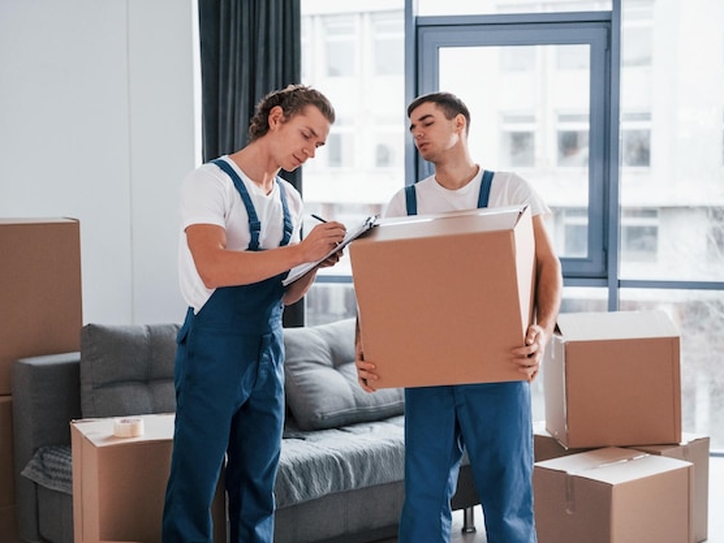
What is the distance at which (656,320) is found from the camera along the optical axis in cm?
350

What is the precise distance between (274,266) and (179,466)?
533 millimetres

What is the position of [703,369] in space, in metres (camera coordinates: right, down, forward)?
(1.63, 0.47, 4.89)

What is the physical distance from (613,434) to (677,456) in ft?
0.74

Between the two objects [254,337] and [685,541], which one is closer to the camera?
[254,337]

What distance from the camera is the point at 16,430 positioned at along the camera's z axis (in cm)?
339

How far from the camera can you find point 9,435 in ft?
11.2

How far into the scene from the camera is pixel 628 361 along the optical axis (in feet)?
11.1

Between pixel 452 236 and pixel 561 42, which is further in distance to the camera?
pixel 561 42

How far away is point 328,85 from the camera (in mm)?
5096

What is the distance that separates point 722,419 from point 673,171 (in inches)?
47.6

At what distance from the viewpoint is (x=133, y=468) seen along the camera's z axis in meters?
2.53

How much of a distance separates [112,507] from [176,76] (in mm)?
2801

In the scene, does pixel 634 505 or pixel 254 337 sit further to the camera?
pixel 634 505

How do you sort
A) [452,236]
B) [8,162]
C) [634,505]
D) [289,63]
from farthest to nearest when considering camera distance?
[289,63] → [8,162] → [634,505] → [452,236]

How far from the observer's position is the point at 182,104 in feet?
16.0

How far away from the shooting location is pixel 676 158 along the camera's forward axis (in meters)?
4.84

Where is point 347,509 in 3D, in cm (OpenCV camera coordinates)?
(-5, 80, 341)

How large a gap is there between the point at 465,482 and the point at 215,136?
86.3 inches

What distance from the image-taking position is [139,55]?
15.4 feet

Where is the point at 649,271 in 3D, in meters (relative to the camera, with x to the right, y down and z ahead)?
(1.38, 0.00, 4.90)

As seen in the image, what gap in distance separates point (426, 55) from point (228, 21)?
0.97m

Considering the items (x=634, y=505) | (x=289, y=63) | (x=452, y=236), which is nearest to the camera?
(x=452, y=236)
